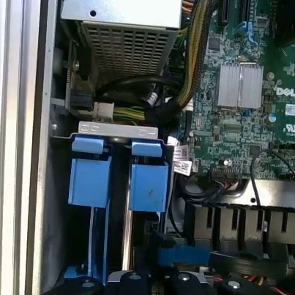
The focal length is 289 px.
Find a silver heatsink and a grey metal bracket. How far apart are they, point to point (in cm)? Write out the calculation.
Silver heatsink: pixel (239, 85), depth ≈ 29.0 cm
Grey metal bracket: pixel (117, 128), depth ≈ 16.1 cm
Difference across the image ≈ 13.2 cm
Depth difference = 29.0 - 16.1 = 12.9 cm
Straight-line distance = √(difference across the image² + depth difference²) = √(13.2² + 12.9²) = 18.5 cm
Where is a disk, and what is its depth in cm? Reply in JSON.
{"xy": [125, 236], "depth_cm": 17.2}
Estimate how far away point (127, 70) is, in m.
0.227
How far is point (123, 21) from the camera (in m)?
0.149
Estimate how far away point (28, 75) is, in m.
0.319
